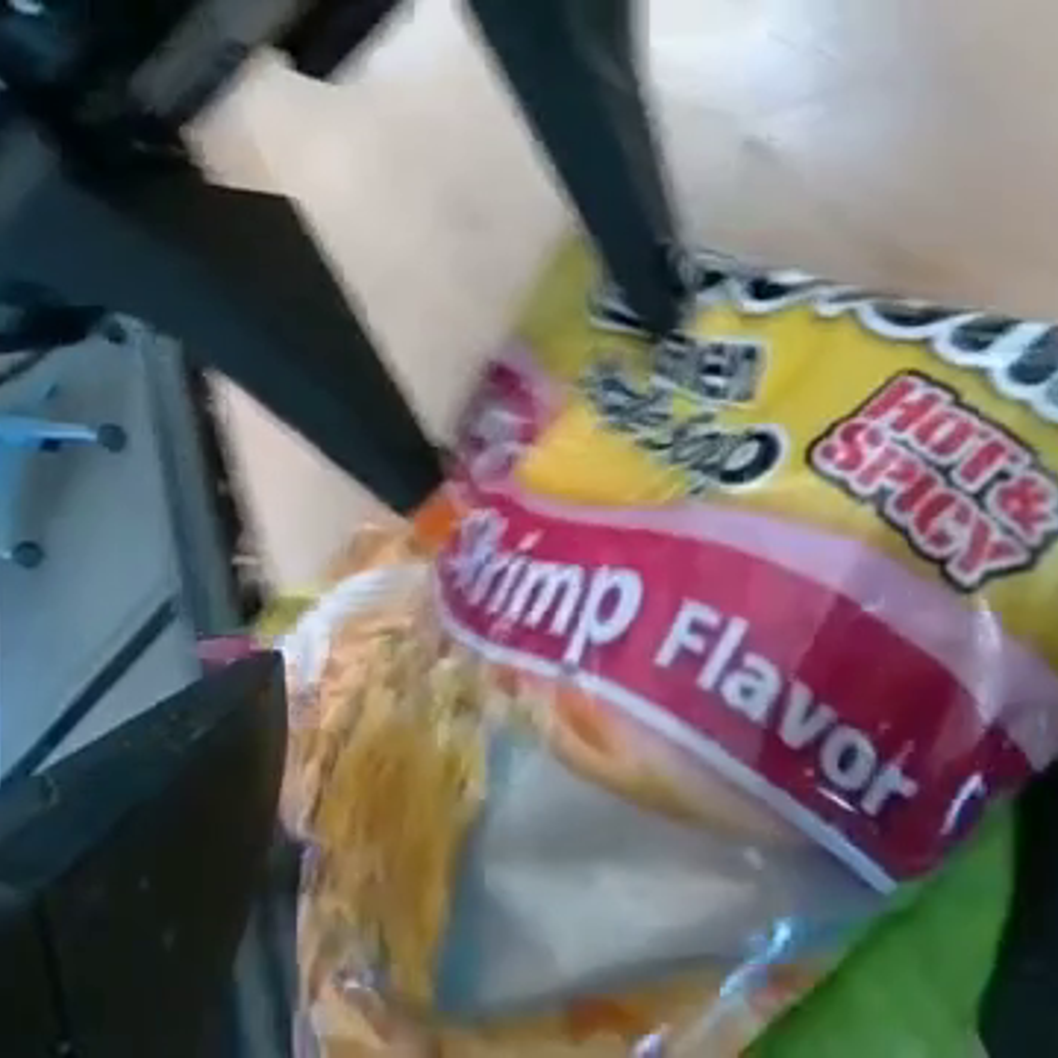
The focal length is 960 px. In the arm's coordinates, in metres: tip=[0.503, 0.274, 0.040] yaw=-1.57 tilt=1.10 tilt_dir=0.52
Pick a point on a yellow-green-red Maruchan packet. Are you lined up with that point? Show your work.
Yellow-green-red Maruchan packet: pixel (762, 621)
Going straight down, the gripper lands at: (574, 685)
Gap right in the picture ≈ 0.025 m
Gap up in the picture ≈ -0.001 m
Picture right, in the arm's axes = (cos(yaw), sin(yaw)) = (cos(-1.57), sin(-1.57)) = (0.001, -1.000)
Picture up, in the arm's axes = (-sin(yaw), cos(yaw)) = (1.000, 0.001)
Move = gap right × picture right + gap up × picture up = 0.025 × (0.001, -1.000) + (-0.001) × (1.000, 0.001) = (-0.001, -0.025) m
Target = tip + move = (0.503, 0.274) + (-0.001, -0.025) = (0.502, 0.249) m
Length of the move = √((-0.001)² + (-0.025)²) = 0.025 m
Lined up (within 0.02 m)? 0.025 ≥ 0.02, so no
